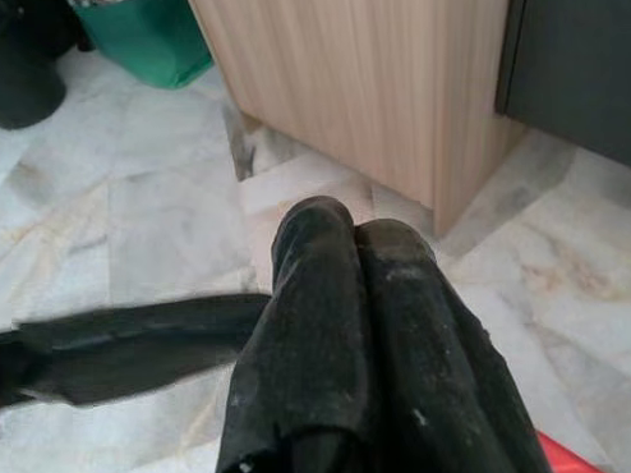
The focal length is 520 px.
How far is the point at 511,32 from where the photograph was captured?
754 millimetres

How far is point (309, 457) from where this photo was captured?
61 millimetres

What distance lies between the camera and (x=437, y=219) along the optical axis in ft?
3.173

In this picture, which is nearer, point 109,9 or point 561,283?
point 561,283

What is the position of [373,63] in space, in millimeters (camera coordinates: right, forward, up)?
(86, 760, 260)

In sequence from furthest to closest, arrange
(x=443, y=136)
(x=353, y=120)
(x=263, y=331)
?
(x=353, y=120) > (x=443, y=136) > (x=263, y=331)

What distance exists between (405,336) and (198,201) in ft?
3.901

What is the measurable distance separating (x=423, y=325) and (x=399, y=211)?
1038 millimetres

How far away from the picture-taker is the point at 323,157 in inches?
47.47

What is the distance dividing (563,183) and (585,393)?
1.414 ft

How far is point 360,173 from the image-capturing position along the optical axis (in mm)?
1160

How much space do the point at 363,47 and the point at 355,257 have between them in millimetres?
736

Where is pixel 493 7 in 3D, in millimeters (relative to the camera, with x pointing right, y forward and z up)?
(251, 702, 324)

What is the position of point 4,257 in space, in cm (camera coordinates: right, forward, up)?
(-73.7, 124.5, -4.9)

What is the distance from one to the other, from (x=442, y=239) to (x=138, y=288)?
0.647 metres

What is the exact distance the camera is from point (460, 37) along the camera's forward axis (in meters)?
0.676

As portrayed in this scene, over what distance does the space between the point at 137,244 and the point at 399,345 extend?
1.193m

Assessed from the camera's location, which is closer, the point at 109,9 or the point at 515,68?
the point at 515,68

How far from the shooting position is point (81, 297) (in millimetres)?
1135

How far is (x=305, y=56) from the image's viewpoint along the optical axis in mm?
868

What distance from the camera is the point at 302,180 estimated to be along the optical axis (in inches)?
46.50

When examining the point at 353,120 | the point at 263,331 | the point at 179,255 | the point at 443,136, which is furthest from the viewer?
the point at 179,255

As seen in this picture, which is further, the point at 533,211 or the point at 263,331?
the point at 533,211
